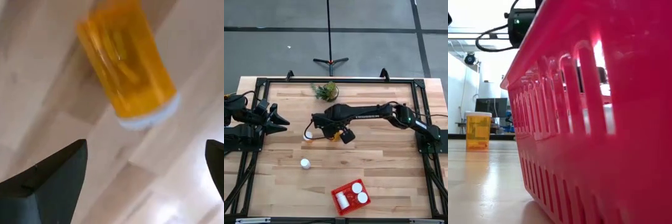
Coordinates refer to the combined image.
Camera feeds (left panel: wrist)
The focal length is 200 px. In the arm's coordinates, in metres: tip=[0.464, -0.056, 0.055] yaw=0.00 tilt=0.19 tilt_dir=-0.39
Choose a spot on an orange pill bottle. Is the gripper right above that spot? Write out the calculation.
Orange pill bottle: pixel (126, 62)
Where the gripper would land: (131, 104)
Error right in the image ≈ -0.007 m
Error up in the image ≈ 0.038 m
Image right, in the arm's axes = (cos(yaw), sin(yaw)) = (cos(0.00), sin(0.00)) = (1.000, 0.000)
Image up, in the arm's axes = (-sin(yaw), cos(yaw)) = (0.000, 1.000)
Move = error right · image right + error up · image up = -0.007 · (1.000, 0.000) + 0.038 · (0.000, 1.000) = (-0.007, 0.038) m
New position = tip + move = (0.464, -0.056) + (-0.007, 0.038) = (0.457, -0.018) m
Distance to move = √((-0.007)² + 0.038²) = 0.039 m
Lined up (within 0.02 m)? 0.039 ≥ 0.02, so no
